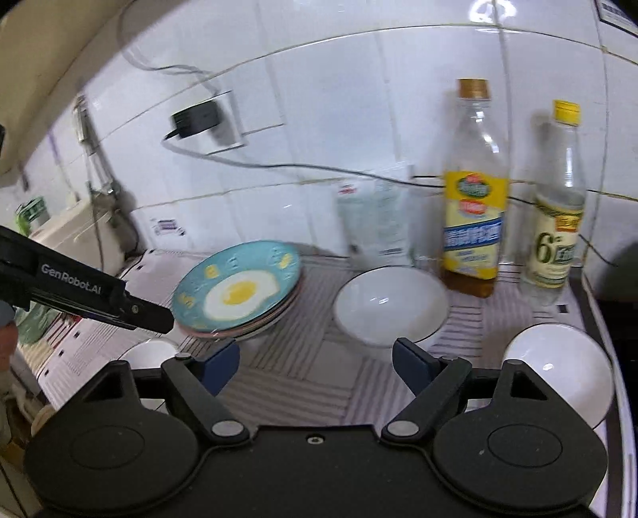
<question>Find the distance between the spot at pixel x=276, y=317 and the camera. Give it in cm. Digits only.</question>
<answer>35.3</answer>
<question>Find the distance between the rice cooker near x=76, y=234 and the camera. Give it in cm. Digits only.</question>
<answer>50.1</answer>
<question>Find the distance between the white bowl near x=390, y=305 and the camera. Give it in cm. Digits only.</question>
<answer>34.2</answer>
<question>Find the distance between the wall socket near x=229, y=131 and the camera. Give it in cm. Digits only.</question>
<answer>42.2</answer>
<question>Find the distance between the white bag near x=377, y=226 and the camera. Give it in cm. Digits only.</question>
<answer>39.0</answer>
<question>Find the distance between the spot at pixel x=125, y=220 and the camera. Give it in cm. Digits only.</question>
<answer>65.5</answer>
